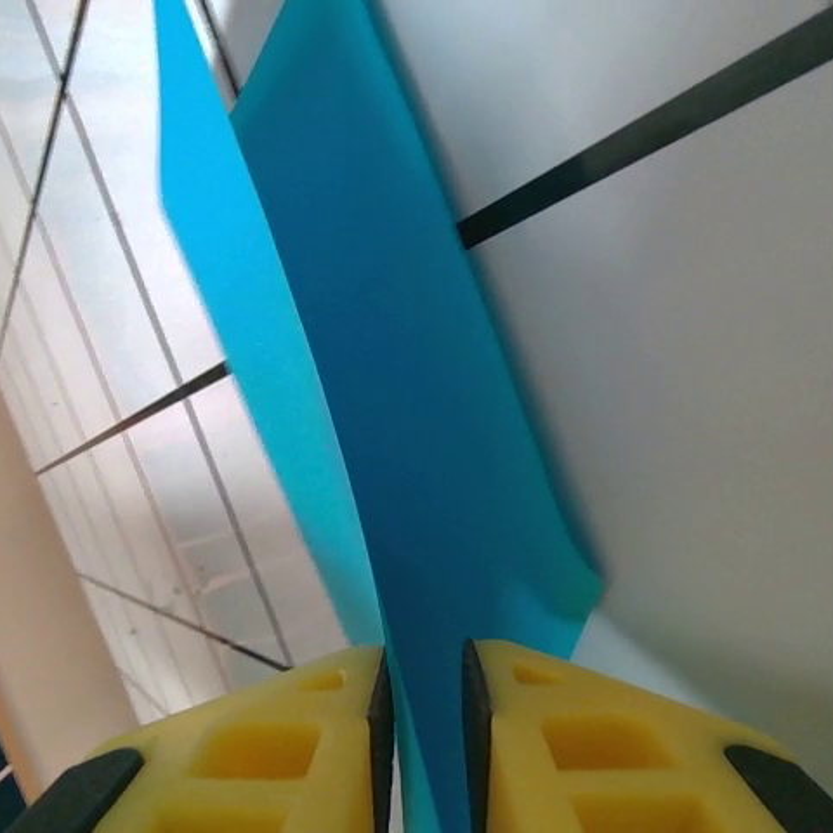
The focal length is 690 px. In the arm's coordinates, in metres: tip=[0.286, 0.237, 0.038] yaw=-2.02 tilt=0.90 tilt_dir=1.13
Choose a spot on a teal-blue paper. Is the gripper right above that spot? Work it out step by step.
Teal-blue paper: pixel (474, 556)
Where the gripper would land: (542, 603)
Offset right in the picture ≈ -0.012 m
Offset up in the picture ≈ 0.003 m
Picture right, in the arm's axes = (cos(yaw), sin(yaw)) = (cos(-2.02), sin(-2.02)) = (-0.434, -0.901)
Picture up, in the arm's axes = (-sin(yaw), cos(yaw)) = (0.901, -0.434)
Move = offset right * picture right + offset up * picture up = -0.012 * (-0.434, -0.901) + 0.003 * (0.901, -0.434) = (0.008, 0.010) m
Target = tip + move = (0.286, 0.237) + (0.008, 0.010) = (0.294, 0.247) m
Distance to move = sqrt(0.008^2 + 0.010^2) = 0.013 m
Lined up (within 0.02 m)? 0.013 < 0.02, so yes
